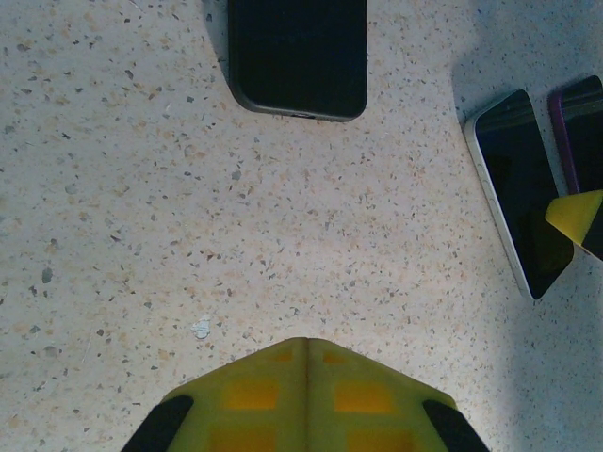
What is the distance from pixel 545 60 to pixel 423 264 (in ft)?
0.70

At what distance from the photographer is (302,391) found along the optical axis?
66 millimetres

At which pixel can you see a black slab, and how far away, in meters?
(297, 56), 0.178 meters

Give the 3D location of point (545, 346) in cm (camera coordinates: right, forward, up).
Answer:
(19.3, 28.7, -9.5)

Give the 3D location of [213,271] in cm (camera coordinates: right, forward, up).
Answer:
(-4.0, 16.6, -2.1)

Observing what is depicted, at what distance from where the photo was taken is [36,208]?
0.14m

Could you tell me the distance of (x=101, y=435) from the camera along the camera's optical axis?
0.470ft

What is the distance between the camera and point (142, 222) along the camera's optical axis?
0.15m

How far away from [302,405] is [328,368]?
13mm

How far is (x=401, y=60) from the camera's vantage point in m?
0.22

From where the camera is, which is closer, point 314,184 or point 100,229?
point 100,229

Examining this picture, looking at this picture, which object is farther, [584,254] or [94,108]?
[584,254]

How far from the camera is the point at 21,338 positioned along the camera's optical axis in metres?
0.13

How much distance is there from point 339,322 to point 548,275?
0.19 meters

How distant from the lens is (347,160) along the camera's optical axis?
202 millimetres

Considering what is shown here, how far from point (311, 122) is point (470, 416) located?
0.718 feet

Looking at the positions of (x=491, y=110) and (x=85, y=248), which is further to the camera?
(x=491, y=110)

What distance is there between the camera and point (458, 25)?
24.8cm
